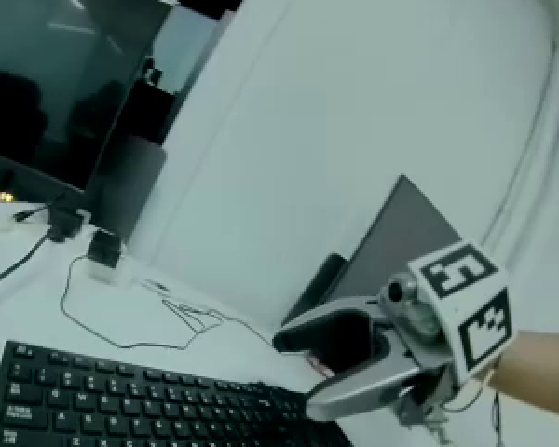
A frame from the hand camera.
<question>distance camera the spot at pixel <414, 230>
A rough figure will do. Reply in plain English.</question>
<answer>About 0.67 metres from the camera.</answer>
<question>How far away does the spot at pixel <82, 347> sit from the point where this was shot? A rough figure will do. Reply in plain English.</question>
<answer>That's 0.23 metres.</answer>
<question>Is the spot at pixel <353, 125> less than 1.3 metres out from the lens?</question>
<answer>Yes.</answer>
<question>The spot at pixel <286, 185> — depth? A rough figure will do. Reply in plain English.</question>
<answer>About 0.80 metres from the camera.</answer>
